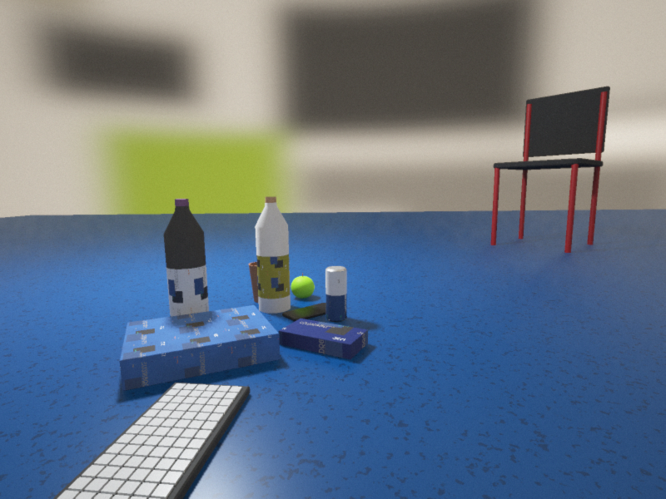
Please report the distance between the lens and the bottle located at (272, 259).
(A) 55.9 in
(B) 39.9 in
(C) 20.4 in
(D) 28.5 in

B

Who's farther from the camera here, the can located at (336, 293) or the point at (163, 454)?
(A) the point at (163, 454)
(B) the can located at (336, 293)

B

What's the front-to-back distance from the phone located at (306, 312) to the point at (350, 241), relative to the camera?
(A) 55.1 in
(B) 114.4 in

A

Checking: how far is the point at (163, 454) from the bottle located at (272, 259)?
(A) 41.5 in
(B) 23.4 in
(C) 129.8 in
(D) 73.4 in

B

